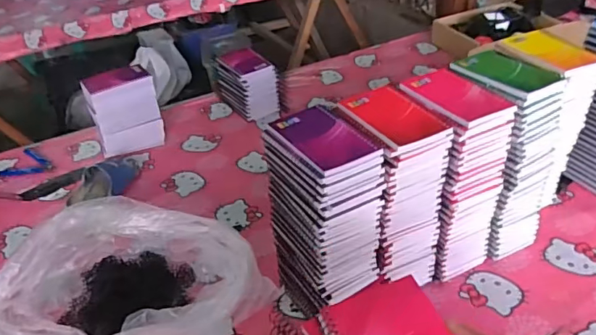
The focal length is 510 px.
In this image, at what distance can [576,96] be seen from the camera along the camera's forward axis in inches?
29.38

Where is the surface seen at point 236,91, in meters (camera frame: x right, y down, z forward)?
(-0.152, -0.188, 1.244)

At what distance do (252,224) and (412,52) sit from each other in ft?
2.84

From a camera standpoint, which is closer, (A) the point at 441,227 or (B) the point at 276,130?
(B) the point at 276,130

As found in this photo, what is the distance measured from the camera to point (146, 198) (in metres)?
1.01

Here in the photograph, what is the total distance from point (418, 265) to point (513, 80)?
0.29m

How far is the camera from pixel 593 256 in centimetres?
81.2

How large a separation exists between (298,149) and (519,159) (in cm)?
33.3

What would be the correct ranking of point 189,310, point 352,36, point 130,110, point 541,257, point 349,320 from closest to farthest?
1. point 349,320
2. point 189,310
3. point 541,257
4. point 130,110
5. point 352,36

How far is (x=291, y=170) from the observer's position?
611 mm

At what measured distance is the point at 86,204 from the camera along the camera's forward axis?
824mm

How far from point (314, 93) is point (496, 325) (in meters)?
0.79

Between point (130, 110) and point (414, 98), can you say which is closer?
point (414, 98)

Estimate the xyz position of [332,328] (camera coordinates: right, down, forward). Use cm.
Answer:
(2.6, 12.2, 38.4)

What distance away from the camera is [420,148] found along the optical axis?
0.60 m

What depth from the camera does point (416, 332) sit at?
1.210 ft

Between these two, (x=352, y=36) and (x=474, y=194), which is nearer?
(x=474, y=194)

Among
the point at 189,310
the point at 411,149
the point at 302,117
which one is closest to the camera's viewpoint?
the point at 411,149

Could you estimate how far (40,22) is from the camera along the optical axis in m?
2.17

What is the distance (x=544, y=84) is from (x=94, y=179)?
84.1 cm

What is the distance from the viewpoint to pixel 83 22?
2.12m

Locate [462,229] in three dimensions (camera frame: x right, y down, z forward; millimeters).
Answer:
(241, 91, 743)

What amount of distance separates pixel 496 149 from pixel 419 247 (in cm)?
17.3
